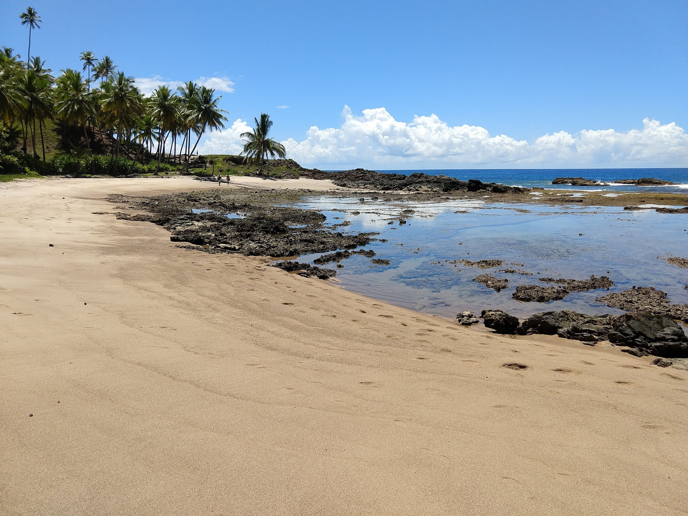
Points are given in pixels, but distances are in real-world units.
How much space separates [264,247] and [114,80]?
49.3m

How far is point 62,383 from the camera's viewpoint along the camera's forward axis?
3.86 m

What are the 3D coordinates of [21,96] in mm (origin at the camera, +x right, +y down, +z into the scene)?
(-30089, -15115, 39469)

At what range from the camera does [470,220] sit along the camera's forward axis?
26.0 m

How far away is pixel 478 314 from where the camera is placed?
351 inches

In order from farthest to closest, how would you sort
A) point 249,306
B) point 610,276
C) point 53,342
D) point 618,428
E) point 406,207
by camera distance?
point 406,207, point 610,276, point 249,306, point 53,342, point 618,428

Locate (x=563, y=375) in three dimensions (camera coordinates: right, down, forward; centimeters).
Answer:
(272, 145, 523)

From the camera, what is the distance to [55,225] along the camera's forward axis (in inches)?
543

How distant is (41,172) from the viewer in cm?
3872

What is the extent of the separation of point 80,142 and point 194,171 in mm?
15908

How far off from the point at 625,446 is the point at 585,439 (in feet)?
1.02

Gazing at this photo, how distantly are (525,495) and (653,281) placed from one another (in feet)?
37.3

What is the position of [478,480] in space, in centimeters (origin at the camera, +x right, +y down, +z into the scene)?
(94, 155, 295)

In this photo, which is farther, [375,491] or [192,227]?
[192,227]

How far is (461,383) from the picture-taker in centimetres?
475

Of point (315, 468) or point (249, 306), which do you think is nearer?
point (315, 468)

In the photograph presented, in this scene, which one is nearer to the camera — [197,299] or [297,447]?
[297,447]

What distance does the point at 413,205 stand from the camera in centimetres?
3528

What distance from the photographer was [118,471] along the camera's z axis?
110 inches

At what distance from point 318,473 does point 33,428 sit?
215cm

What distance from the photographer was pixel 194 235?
14289 mm

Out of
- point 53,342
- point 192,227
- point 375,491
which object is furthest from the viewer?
point 192,227

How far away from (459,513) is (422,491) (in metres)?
0.27
